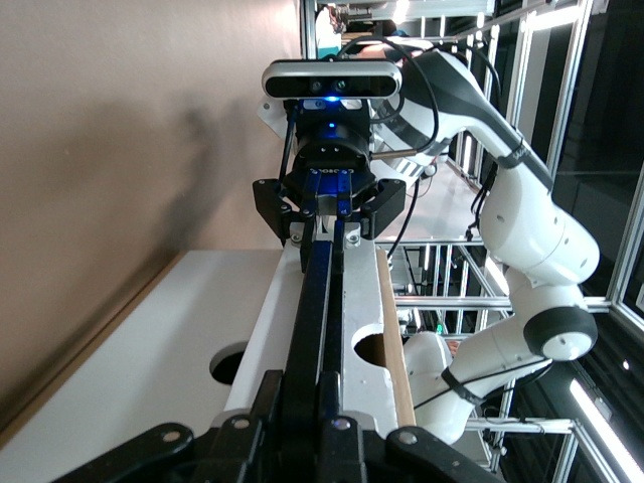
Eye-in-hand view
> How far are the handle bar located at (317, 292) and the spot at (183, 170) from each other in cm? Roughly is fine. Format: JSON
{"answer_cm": 27}
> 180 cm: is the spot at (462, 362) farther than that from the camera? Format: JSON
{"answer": false}
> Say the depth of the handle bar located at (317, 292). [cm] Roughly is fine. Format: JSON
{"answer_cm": 20}
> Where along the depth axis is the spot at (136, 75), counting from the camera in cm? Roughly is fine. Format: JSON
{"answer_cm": 32}
